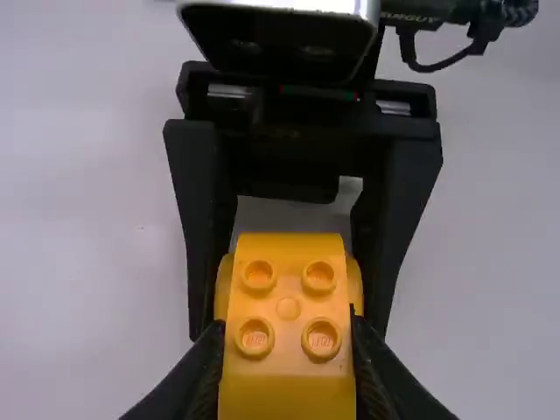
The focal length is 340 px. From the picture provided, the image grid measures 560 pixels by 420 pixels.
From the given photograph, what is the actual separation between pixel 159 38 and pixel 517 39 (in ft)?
1.135

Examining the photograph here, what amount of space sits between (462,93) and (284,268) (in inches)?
9.81

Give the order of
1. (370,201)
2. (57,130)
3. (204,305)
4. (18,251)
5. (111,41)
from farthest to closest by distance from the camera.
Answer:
(111,41) → (57,130) → (18,251) → (370,201) → (204,305)

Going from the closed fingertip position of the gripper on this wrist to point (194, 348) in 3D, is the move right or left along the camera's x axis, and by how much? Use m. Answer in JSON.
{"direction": "left", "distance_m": 0.021}

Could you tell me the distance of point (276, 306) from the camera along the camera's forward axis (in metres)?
0.090

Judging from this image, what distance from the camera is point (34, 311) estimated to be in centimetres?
15.1

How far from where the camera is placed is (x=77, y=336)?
0.144 metres

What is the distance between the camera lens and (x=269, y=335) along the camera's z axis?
0.084 m

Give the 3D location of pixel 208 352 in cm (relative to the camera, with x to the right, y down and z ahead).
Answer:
(-1.7, 3.0, 7.3)

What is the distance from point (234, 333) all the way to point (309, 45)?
7.6cm

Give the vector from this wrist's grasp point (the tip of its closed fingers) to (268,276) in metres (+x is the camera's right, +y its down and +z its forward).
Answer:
(-0.006, -0.017, 0.001)

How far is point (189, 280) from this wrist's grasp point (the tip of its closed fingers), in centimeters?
4.3

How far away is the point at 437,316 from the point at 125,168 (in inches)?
7.51

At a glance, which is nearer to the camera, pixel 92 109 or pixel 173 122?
pixel 173 122

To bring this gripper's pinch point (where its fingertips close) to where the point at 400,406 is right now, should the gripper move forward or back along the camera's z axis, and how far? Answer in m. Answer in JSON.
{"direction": "back", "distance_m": 0.041}

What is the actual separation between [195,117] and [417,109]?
85mm

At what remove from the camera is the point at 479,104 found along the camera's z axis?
10.26 inches

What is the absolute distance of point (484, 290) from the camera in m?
0.162

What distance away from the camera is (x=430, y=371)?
139 millimetres

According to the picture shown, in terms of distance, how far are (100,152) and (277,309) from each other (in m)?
0.184

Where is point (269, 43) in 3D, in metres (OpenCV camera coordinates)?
(-0.005, -0.045, 0.090)

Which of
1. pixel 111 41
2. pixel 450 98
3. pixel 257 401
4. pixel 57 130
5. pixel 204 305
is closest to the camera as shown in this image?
pixel 257 401

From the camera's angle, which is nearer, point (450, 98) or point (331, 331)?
point (331, 331)

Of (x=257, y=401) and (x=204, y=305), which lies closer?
(x=257, y=401)

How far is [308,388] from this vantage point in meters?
0.080

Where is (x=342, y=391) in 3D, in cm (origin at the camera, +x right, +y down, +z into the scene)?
(1.3, 4.2, 8.0)

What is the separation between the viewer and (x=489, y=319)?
0.503ft
